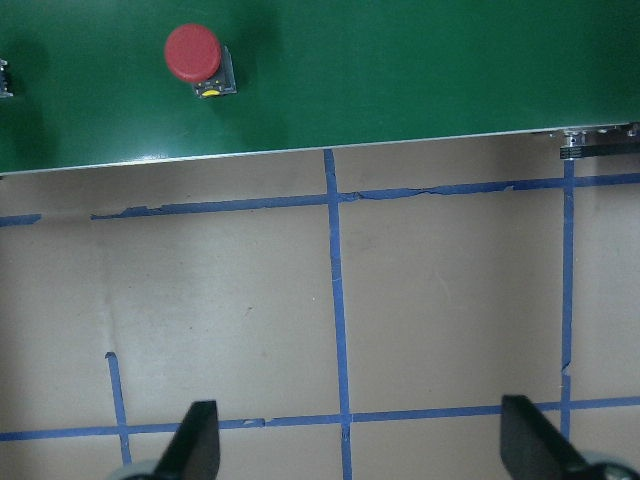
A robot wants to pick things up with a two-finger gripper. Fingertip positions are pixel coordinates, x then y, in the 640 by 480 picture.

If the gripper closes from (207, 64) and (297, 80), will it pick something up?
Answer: No

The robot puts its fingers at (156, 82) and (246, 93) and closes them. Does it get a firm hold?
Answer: Yes

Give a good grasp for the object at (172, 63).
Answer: [[178, 94], [230, 33]]

